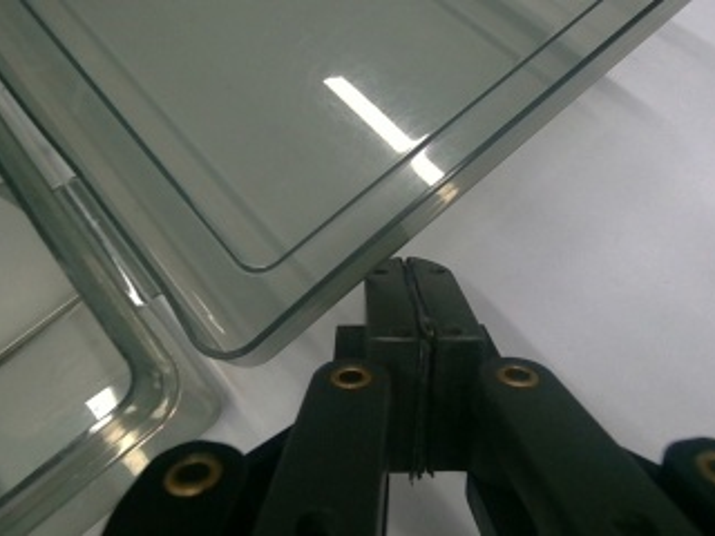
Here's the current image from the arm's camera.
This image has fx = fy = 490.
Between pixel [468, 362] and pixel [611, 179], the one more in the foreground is pixel [468, 362].
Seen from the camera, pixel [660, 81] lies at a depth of 13.4 cm.
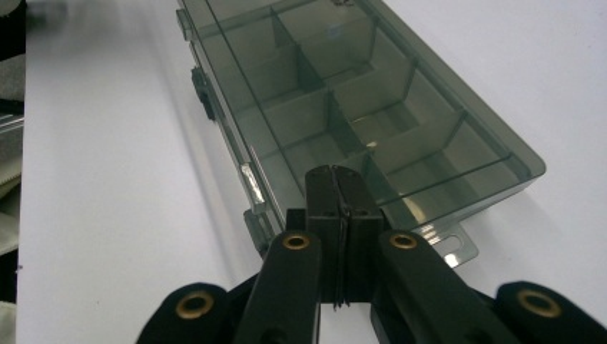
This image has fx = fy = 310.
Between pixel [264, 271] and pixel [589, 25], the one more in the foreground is pixel [264, 271].
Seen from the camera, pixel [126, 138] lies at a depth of 23.1 cm.
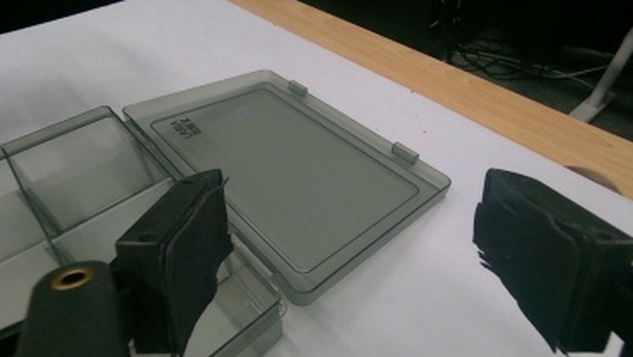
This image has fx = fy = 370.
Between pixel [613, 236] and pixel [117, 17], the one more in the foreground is pixel [613, 236].
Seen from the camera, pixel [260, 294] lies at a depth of 17.9 cm.
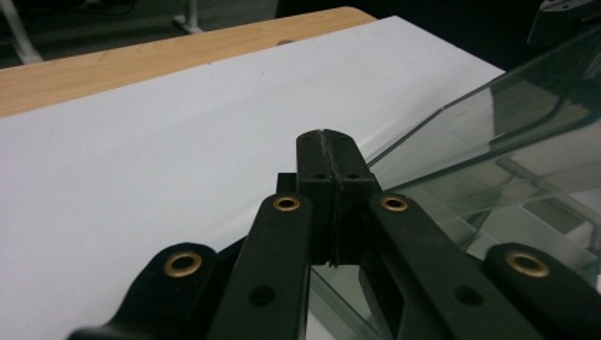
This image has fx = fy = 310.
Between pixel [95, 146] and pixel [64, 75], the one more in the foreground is pixel [95, 146].
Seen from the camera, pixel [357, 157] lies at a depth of 10.0 cm.
